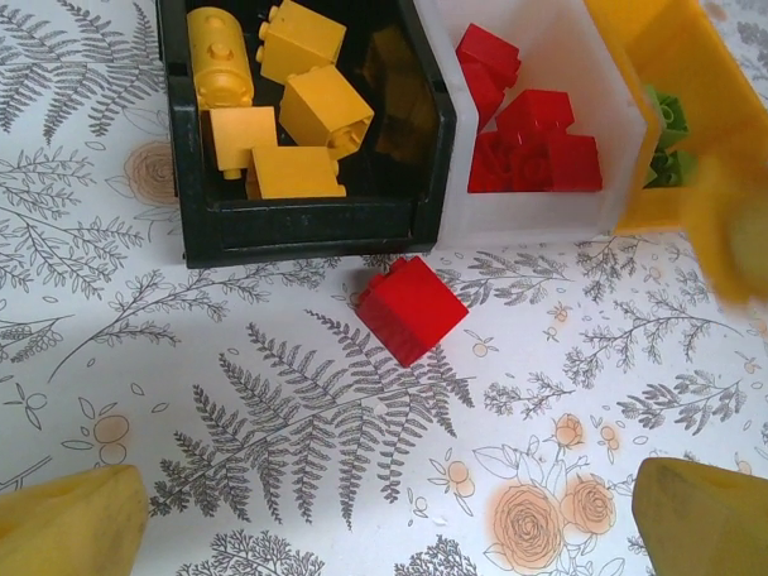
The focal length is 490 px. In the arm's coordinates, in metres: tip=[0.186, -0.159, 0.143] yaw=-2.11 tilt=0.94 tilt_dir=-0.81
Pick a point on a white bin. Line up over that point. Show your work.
White bin: at (527, 217)
Going straight down, the gripper lands at: (281, 513)
Error right in the image ~ 0.114 m
Error up in the image ~ 0.145 m
Image right, in the arm's axes = (cos(yaw), sin(yaw)) = (cos(-2.11), sin(-2.11)) = (-0.513, -0.858)
Image up, in the arm's axes = (-sin(yaw), cos(yaw)) = (0.858, -0.513)
Move = error right * image right + error up * image up = 0.114 * (-0.513, -0.858) + 0.145 * (0.858, -0.513) = (0.066, -0.172) m
Target = tip + move = (0.186, -0.159) + (0.066, -0.172) = (0.252, -0.331) m
Length of the move = sqrt(0.066**2 + (-0.172)**2) = 0.184 m
Lined up to begin with (within 0.02 m)? 0.184 >= 0.02, so no
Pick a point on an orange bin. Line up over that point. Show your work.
Orange bin: at (638, 202)
Going straight down, the gripper lands at: (281, 513)
Error right in the image ~ 0.190 m
Error up in the image ~ 0.167 m
Image right, in the arm's axes = (cos(yaw), sin(yaw)) = (cos(-2.11), sin(-2.11)) = (-0.513, -0.858)
Image up, in the arm's axes = (-sin(yaw), cos(yaw)) = (0.858, -0.513)
Move = error right * image right + error up * image up = 0.190 * (-0.513, -0.858) + 0.167 * (0.858, -0.513) = (0.046, -0.249) m
Target = tip + move = (0.186, -0.159) + (0.046, -0.249) = (0.232, -0.408) m
Length of the move = sqrt(0.046**2 + (-0.249)**2) = 0.253 m
Lined up to begin with (within 0.02 m)? 0.253 >= 0.02, so no
